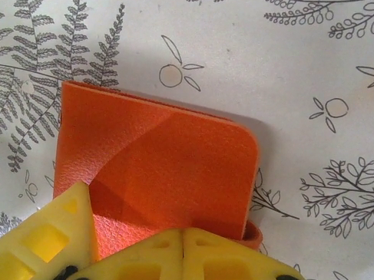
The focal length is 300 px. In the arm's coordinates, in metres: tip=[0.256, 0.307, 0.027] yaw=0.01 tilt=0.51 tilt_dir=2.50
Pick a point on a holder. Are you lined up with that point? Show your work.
Holder: at (154, 164)
Where the gripper would land: (199, 222)
Error right in the image ≈ -0.013 m
Error up in the image ≈ 0.023 m
Image right, in the arm's axes = (cos(yaw), sin(yaw)) = (cos(0.01), sin(0.01)) = (1.000, 0.010)
Image up, in the arm's axes = (-sin(yaw), cos(yaw)) = (-0.010, 1.000)
Move = error right × image right + error up × image up = -0.013 × (1.000, 0.010) + 0.023 × (-0.010, 1.000) = (-0.013, 0.023) m
Target = tip + move = (0.256, 0.307) + (-0.013, 0.023) = (0.243, 0.330) m
Distance to move = √((-0.013)² + 0.023²) = 0.026 m
Lined up (within 0.02 m)? 0.026 ≥ 0.02, so no
